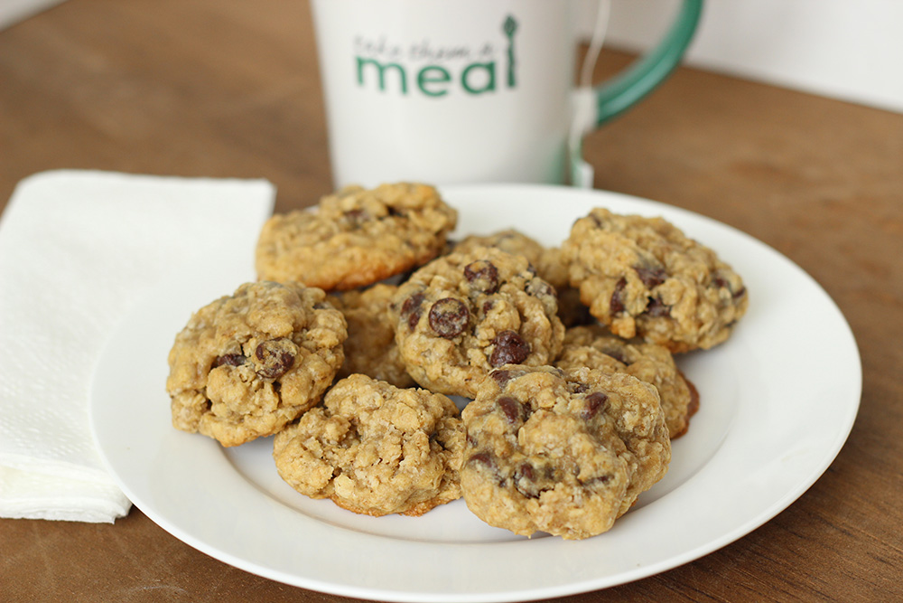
### What's the distance to the spot at pixel 878,517 from the camera position? (in cm) Use a full sentence.
The distance from the camera to the spot at pixel 878,517 is 39.2 centimeters.

### What's the distance to the spot at pixel 886,424 from the camera position? (in cm) Use a full sentence.
The distance from the camera to the spot at pixel 886,424 is 42.7 centimeters.

### What's the distance to the cookie at 562,448 from the camera position? (in cm) Use a full sentence.
The distance from the camera to the cookie at 562,448 is 35.7 centimeters.

### What's the distance to the spot at pixel 731,508 from the camera position? (in cm) Use a full sentence.
The distance from the camera to the spot at pixel 731,508 is 36.5 centimeters.

